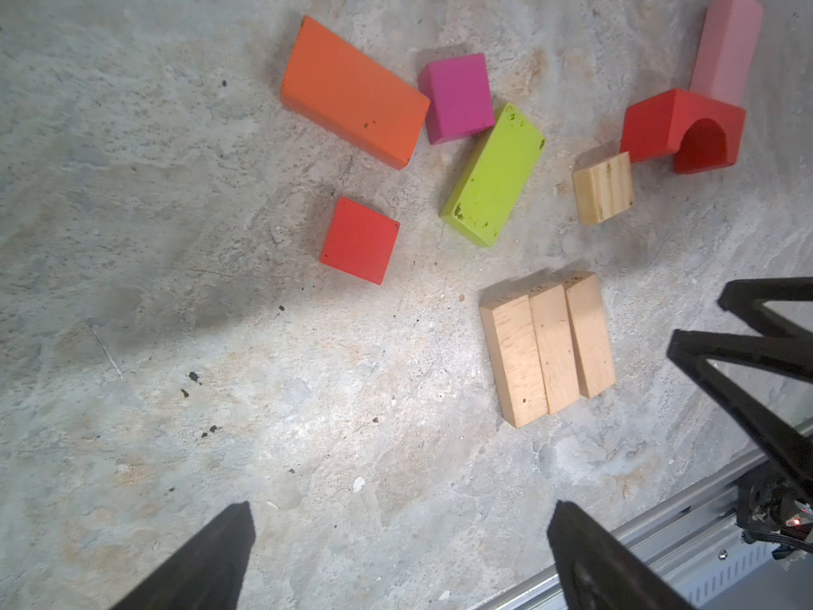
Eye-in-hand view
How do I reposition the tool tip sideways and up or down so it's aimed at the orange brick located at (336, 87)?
1.0 inches to the left; 4.2 inches up
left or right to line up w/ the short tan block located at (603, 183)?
right
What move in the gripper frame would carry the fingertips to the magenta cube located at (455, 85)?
1.1 inches to the right; 4.3 inches up; 5.0 inches forward
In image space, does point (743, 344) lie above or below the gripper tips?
above
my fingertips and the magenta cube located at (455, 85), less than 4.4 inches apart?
no
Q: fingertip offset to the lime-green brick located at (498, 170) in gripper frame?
2.1 inches to the right; 3.0 inches up; 5.0 inches forward
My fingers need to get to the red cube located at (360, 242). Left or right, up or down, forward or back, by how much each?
0.7 inches to the left; 1.9 inches up; 3.8 inches forward
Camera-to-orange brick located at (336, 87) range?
5.6 inches
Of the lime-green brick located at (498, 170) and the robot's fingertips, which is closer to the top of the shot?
the lime-green brick located at (498, 170)
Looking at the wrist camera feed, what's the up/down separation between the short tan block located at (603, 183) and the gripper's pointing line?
2.7 inches up
